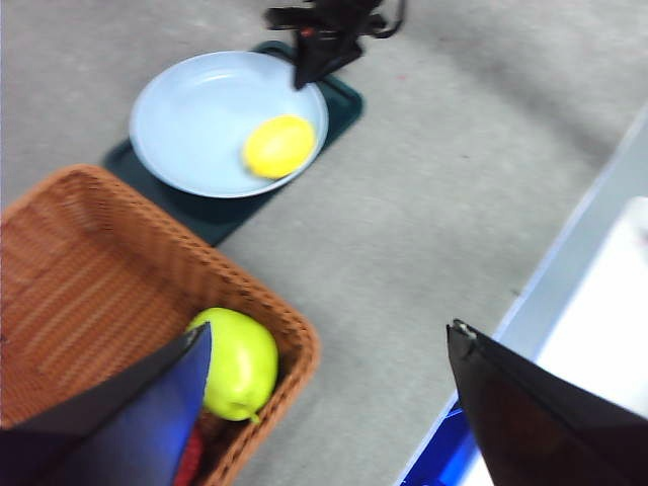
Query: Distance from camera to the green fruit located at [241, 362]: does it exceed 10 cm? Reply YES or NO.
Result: YES
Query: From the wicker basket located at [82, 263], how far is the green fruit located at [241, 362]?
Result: about 21.5 cm
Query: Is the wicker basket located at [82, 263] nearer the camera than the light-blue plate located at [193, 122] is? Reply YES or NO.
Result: YES
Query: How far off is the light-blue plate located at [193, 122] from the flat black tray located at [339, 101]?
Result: about 16.9 cm
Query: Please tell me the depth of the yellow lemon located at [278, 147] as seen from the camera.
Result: about 46.5 cm
